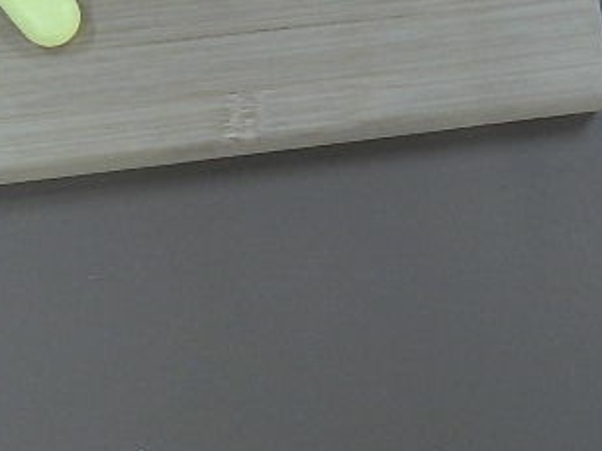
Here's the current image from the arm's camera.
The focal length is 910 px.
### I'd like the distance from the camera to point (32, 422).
32.6 cm

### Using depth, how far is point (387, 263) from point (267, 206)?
5.0 cm

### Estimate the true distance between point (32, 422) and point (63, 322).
3.7 cm

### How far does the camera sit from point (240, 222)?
34.3 cm

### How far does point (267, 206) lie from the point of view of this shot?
34.5 cm

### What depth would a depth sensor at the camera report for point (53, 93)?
33.3 cm

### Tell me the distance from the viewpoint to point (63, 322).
33.3 cm

